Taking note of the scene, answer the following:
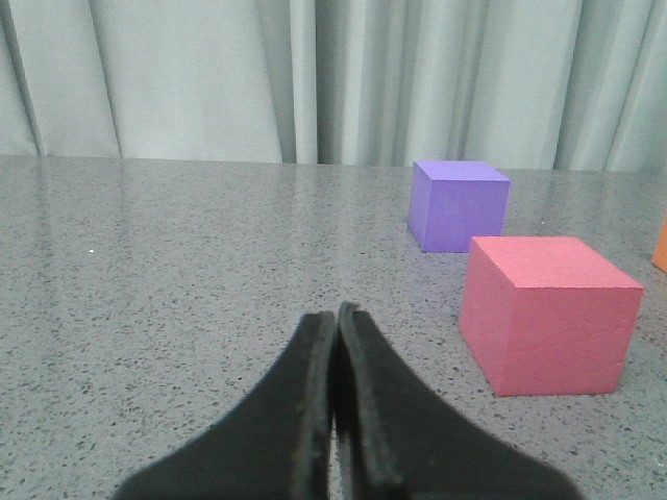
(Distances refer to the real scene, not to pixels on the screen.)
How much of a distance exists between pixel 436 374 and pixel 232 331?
0.373 feet

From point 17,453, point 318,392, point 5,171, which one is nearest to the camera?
point 318,392

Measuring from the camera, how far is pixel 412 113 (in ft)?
2.165

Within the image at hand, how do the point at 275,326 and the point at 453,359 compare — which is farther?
the point at 275,326

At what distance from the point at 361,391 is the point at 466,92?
0.645m

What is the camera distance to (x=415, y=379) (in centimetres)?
8.6

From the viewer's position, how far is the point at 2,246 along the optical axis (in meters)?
0.383

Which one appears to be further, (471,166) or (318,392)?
(471,166)

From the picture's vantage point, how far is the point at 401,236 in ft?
1.413

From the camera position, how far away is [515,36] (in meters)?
0.621

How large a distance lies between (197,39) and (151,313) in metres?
0.398

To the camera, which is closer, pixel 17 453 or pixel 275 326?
pixel 17 453

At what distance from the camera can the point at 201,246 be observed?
1.301ft

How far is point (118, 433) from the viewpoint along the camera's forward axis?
0.215 m

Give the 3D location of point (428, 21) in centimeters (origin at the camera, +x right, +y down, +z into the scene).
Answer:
(11.3, -24.5, 61.3)

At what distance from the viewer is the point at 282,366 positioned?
0.091 meters

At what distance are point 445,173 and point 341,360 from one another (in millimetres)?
312

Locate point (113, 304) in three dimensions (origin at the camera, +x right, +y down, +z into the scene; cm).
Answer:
(-13.4, 4.7, 31.1)

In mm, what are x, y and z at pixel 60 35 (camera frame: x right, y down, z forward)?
(-302, -211, 569)

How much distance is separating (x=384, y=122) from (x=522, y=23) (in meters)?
0.201

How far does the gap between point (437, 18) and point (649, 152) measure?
0.338 m

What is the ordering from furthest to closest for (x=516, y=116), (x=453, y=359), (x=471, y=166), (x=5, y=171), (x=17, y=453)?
1. (x=516, y=116)
2. (x=5, y=171)
3. (x=471, y=166)
4. (x=453, y=359)
5. (x=17, y=453)

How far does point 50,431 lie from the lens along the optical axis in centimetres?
21.5
